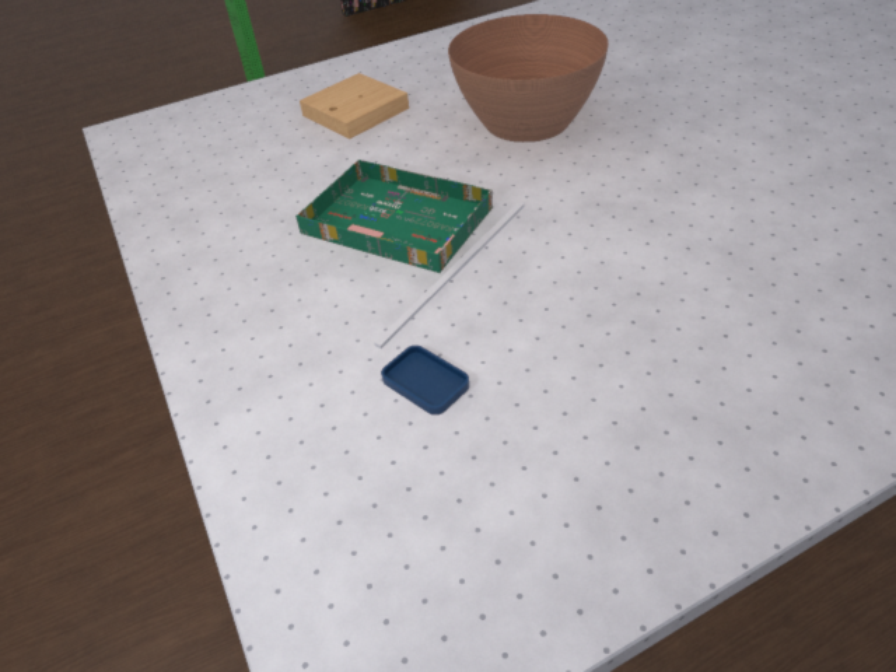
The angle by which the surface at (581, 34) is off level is 79°.
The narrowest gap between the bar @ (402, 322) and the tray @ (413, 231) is 0.009 metres.
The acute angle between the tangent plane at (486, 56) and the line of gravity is 21°.
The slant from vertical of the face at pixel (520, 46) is 20°.
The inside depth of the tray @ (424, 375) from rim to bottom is 0.008 metres.
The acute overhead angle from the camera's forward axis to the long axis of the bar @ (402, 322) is 39°.
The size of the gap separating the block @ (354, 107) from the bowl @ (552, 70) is 0.103 metres.
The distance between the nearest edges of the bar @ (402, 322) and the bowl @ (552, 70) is 0.138 metres.
